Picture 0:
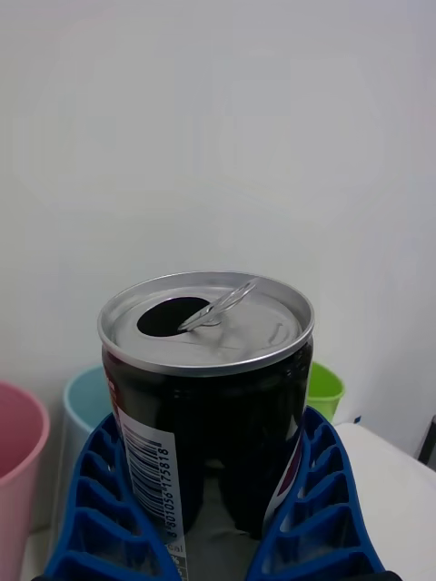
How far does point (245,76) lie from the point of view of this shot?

I'd say 16.6 in.

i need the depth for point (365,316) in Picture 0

It's about 29.4 in away.

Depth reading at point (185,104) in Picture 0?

The depth is 15.4 in.

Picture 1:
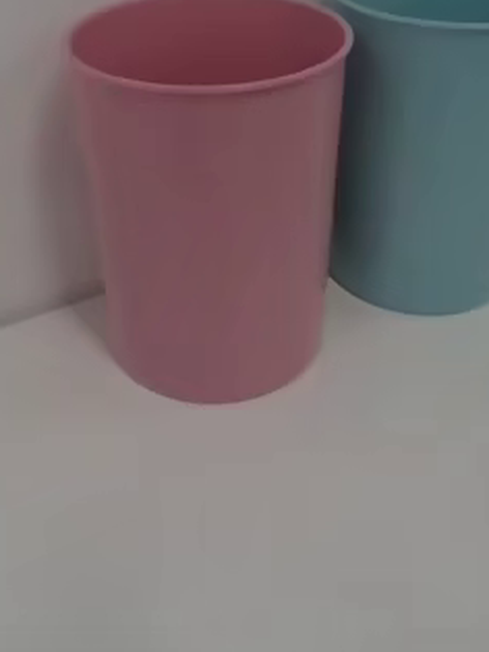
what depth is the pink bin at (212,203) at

Its depth is about 17.3 in.

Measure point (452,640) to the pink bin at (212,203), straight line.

approx 9.7 in

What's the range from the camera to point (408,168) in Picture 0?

Around 26.7 in.

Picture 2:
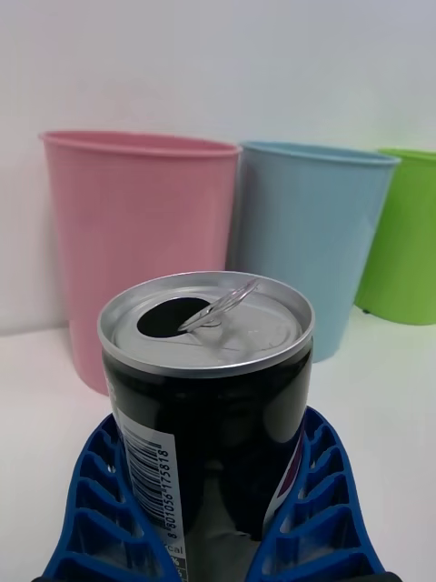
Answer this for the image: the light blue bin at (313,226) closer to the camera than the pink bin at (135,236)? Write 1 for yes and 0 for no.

0

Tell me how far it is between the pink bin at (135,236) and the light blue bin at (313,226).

Roughly 6.6 in.

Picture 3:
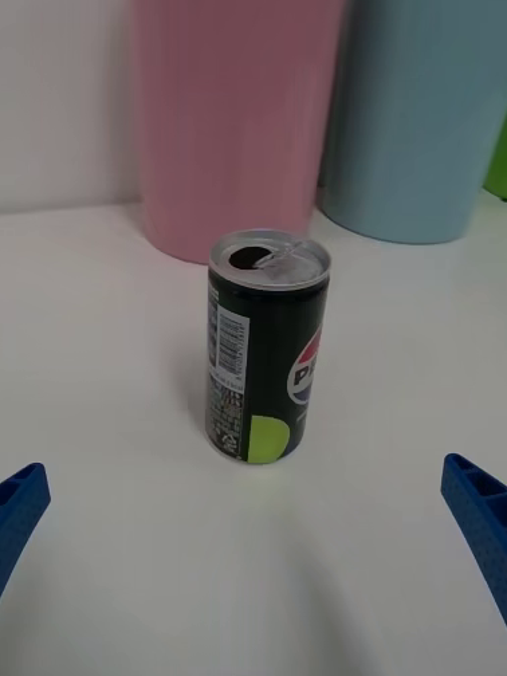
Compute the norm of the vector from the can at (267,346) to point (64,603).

About 5.0 in, straight-line.

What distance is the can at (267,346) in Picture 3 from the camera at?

Looks like 8.6 in.

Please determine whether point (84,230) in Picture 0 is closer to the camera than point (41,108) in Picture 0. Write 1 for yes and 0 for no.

0

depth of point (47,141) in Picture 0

Roughly 12.8 in from the viewpoint.

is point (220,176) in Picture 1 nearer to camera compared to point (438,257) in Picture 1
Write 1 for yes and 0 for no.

1

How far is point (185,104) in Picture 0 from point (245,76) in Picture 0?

Around 3.6 in.

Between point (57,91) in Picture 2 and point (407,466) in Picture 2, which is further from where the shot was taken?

I think point (57,91) in Picture 2.

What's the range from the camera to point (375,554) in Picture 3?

Roughly 8.9 in from the viewpoint.

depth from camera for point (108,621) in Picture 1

The depth is 16.7 in.

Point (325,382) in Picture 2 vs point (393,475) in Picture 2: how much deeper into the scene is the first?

My estimate is 4.0 in.

